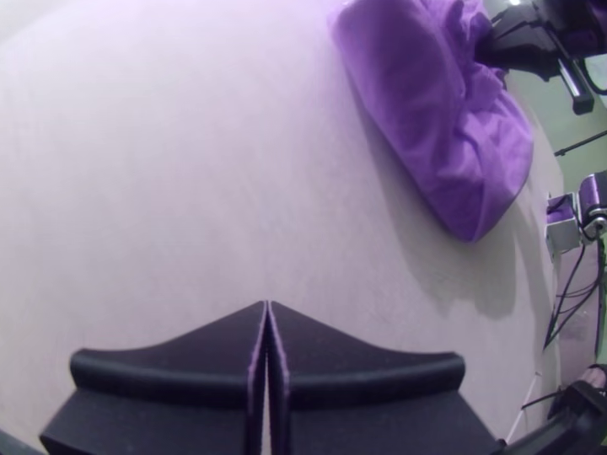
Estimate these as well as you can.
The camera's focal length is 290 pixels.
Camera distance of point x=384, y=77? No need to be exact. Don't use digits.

six inches

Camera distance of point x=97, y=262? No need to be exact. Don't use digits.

four inches

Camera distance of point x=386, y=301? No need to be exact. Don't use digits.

seven inches

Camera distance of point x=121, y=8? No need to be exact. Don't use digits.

five inches

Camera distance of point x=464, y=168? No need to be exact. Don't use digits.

six inches

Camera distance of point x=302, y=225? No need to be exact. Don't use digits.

six inches

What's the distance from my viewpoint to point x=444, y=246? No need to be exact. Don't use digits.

eight inches

